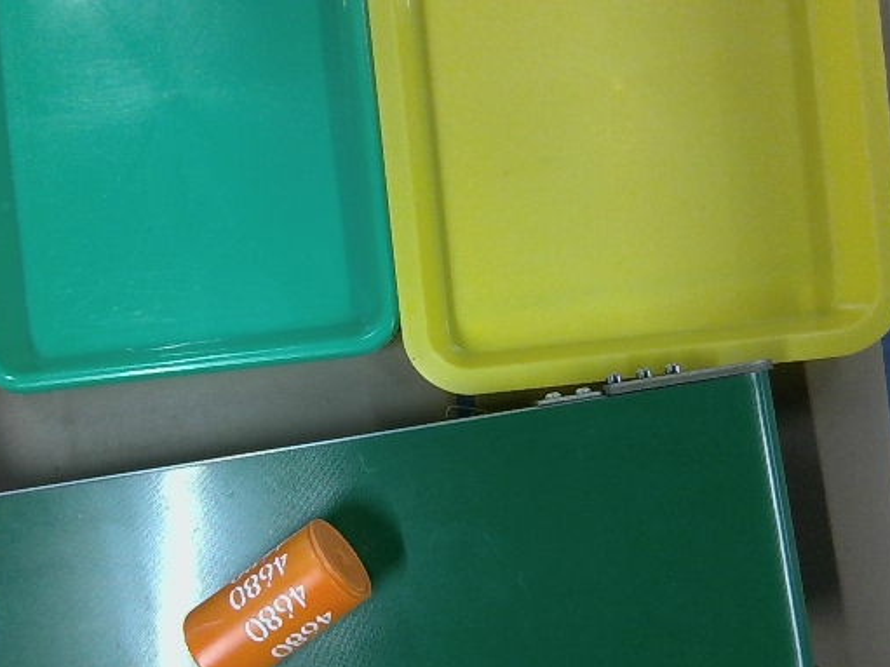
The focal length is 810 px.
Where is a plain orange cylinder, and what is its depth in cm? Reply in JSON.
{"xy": [309, 582], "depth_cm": 37.9}
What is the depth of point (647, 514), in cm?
39.6
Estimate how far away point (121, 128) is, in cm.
48.3
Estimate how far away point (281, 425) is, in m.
0.482
